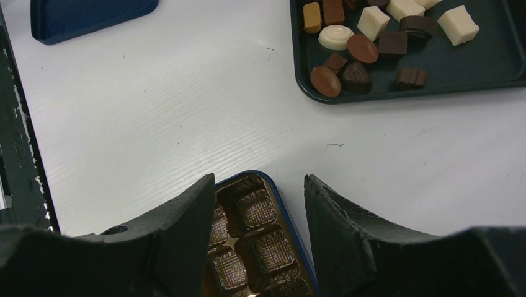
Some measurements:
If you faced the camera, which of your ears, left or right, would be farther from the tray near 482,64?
Right
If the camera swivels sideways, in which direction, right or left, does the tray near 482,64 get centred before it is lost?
Right
